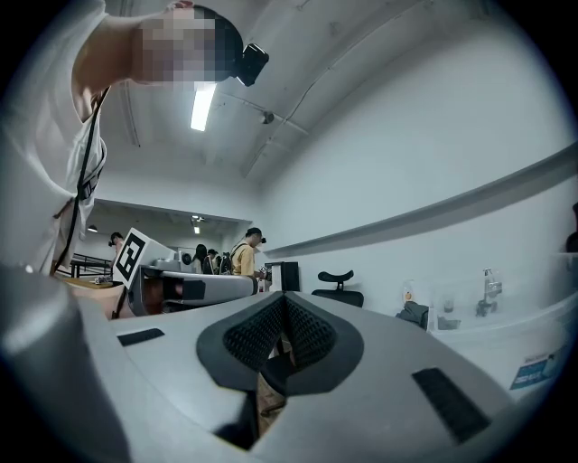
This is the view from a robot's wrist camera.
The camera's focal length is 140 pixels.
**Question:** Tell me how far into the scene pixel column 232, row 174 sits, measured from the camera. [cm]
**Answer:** 280.4 cm

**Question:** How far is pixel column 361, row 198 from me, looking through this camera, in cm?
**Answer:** 111.1 cm

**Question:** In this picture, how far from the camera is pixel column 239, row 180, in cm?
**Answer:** 287.6 cm

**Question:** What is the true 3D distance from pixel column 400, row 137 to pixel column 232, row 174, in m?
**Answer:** 2.957 m

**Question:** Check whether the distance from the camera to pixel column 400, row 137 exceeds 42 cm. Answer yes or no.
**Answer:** yes

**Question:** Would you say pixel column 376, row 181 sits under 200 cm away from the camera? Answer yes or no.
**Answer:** yes

